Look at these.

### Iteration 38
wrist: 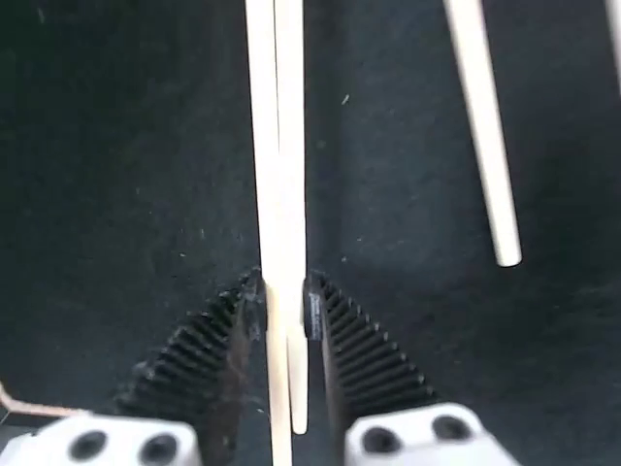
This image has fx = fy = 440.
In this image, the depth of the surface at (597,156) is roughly 135 millimetres.
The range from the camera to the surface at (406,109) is 128 millimetres.

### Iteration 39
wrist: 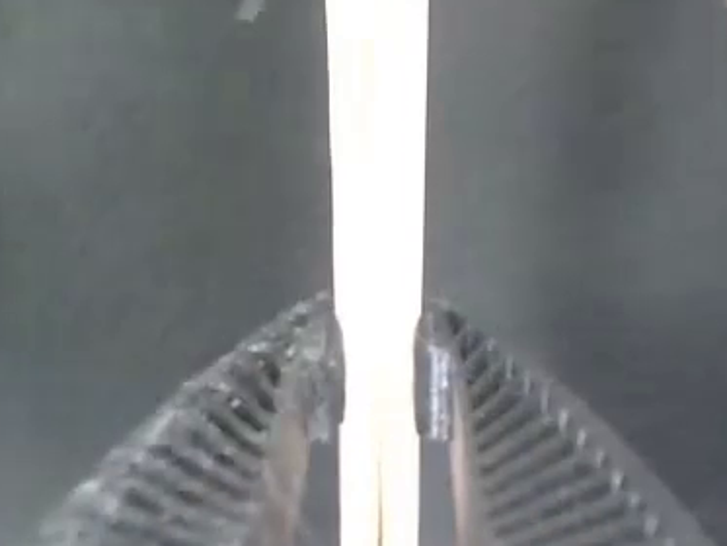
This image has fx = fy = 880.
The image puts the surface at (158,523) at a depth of 92 millimetres.
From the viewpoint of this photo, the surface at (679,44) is 191 millimetres away.
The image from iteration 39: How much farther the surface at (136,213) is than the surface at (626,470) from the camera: 103 millimetres.
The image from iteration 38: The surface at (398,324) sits 157 millimetres from the camera.
